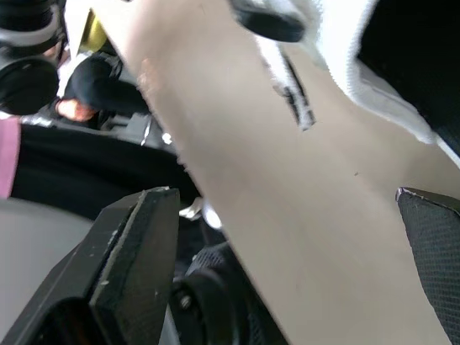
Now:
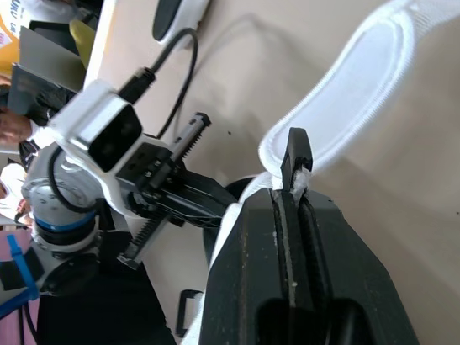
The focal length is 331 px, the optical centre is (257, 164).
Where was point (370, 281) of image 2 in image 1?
on the gripper
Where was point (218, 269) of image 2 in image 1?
on the gripper
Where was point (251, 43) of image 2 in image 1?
out of view
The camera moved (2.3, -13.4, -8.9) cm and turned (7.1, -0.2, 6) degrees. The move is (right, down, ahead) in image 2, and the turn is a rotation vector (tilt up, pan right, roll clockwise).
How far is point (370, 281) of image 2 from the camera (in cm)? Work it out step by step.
In image 1: it moves with the camera, so can't triangulate
Depth ≈ 6.2 cm
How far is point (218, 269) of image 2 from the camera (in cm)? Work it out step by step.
In image 1: it moves with the camera, so can't triangulate
Depth ≈ 6.4 cm
